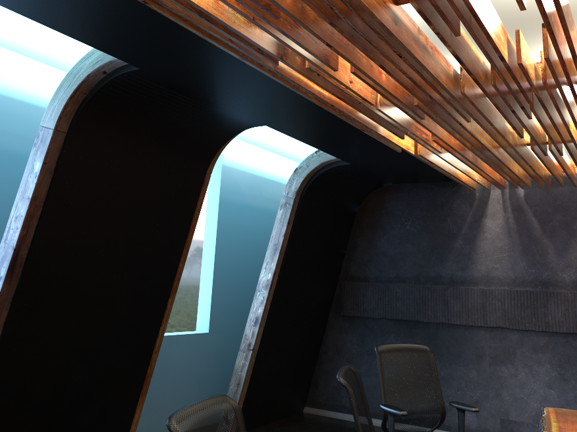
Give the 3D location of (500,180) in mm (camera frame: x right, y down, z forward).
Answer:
(2488, -417, 6768)

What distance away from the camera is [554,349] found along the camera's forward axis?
6736 millimetres

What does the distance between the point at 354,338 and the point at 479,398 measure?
1693 mm

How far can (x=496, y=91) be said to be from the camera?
150 inches

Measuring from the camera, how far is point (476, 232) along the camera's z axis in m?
7.31

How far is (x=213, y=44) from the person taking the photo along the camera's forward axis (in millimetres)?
3324

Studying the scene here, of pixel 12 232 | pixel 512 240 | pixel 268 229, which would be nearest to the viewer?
pixel 12 232

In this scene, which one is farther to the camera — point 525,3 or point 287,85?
point 287,85

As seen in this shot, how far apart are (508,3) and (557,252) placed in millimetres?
3960

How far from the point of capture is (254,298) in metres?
6.93

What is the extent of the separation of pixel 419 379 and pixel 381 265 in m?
2.99

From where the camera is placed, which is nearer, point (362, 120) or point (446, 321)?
point (362, 120)

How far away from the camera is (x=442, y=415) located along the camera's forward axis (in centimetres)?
498

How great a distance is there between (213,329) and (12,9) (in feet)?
16.8

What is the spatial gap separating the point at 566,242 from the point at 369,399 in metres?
3.14

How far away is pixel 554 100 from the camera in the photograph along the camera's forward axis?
3695mm

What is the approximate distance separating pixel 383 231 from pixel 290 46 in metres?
5.23

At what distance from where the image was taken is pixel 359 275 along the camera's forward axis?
807 centimetres

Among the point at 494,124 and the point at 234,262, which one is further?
the point at 234,262

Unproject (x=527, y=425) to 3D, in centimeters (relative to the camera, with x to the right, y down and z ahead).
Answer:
(266, 230, 681)

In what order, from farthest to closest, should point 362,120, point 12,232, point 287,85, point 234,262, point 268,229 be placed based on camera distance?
1. point 268,229
2. point 234,262
3. point 362,120
4. point 12,232
5. point 287,85

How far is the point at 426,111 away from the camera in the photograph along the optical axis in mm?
4058

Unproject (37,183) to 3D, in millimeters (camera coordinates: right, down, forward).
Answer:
(-1746, -230, 4030)
